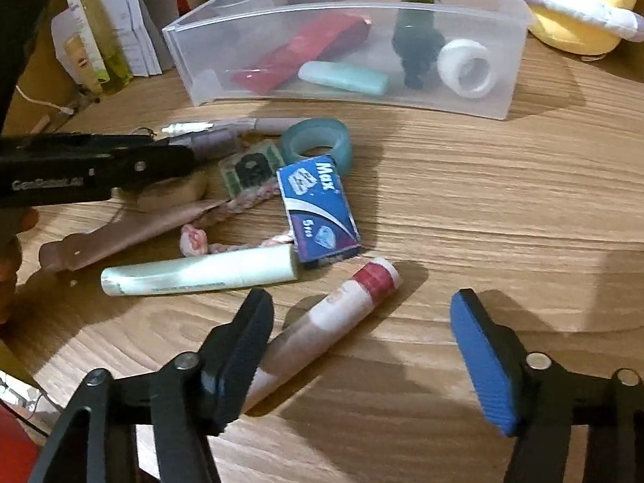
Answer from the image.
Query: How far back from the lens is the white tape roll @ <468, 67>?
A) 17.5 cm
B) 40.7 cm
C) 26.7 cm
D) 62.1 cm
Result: A) 17.5 cm
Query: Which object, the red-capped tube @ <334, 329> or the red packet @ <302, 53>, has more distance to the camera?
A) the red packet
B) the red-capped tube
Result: A) the red packet
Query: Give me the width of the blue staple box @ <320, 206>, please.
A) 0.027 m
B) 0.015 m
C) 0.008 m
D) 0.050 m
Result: A) 0.027 m
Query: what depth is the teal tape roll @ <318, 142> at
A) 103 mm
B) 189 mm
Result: B) 189 mm
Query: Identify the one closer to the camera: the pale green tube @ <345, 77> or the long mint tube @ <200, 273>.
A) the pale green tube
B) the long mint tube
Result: B) the long mint tube
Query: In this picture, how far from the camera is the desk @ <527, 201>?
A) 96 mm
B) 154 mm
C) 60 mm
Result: B) 154 mm
